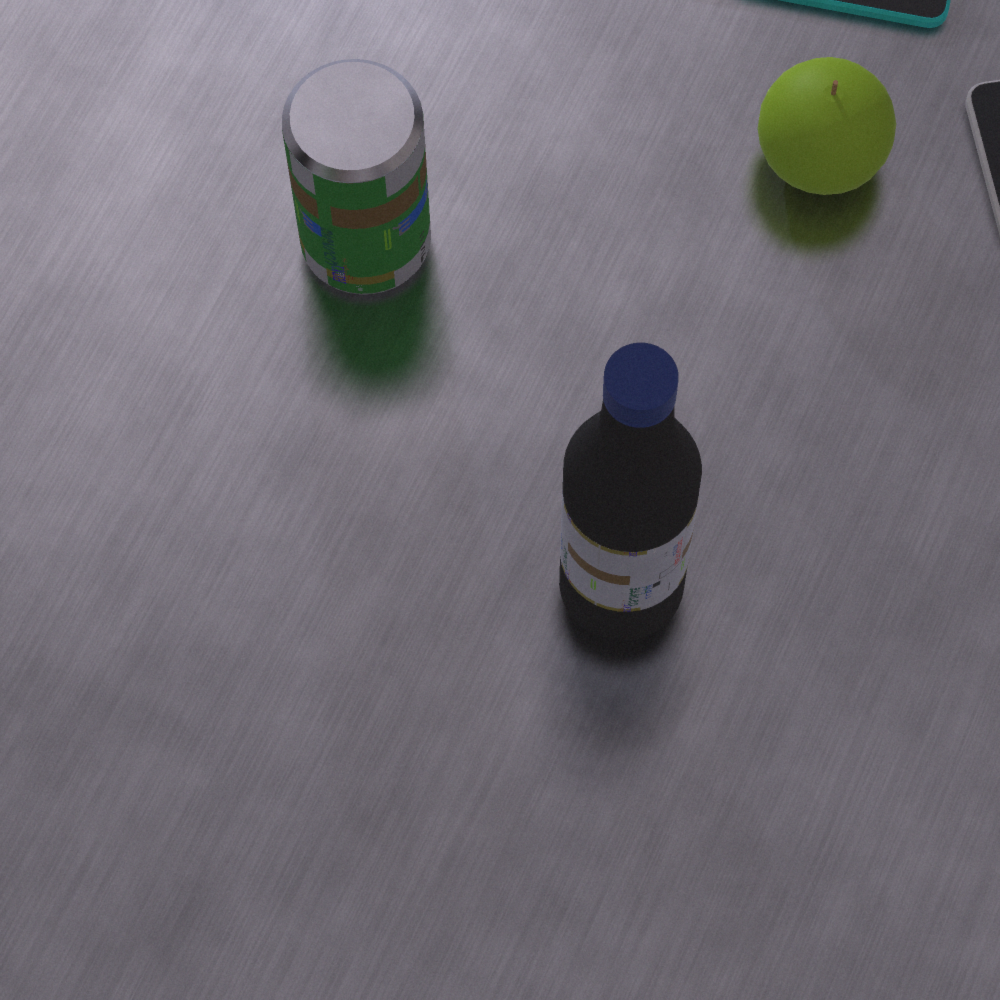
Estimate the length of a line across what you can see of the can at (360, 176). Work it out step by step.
Physical span: about 6.4 cm
Edge pixels: (290, 181), (426, 172)
Span in pixels = sqrt((426 - 290)^2 + (181 - 172)^2) = 136 px
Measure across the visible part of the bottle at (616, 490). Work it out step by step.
Physical span: about 5.8 cm
Edge pixels: (562, 488), (698, 494)
Span in pixels = sqrt((698 - 562)^2 + (494 - 488)^2) = 136 px
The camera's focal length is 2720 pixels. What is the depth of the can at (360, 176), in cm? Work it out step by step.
Depth = focal length * physical span / span in pixels = 2720 * 6.4 / 136 = 128.0 cm
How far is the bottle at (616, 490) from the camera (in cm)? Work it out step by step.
Depth = focal length * physical span / span in pixels = 2720 * 5.8 / 136 = 116.0 cm
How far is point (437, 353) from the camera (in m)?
1.350
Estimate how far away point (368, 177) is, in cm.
125.3
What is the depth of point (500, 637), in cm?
129.2
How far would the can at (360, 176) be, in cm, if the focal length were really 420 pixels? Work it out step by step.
Depth = focal length * physical span / span in pixels = 420 * 6.4 / 136 = 19.8 cm
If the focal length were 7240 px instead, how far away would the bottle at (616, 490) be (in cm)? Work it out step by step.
Depth = focal length * physical span / span in pixels = 7240 * 5.8 / 136 = 308.8 cm
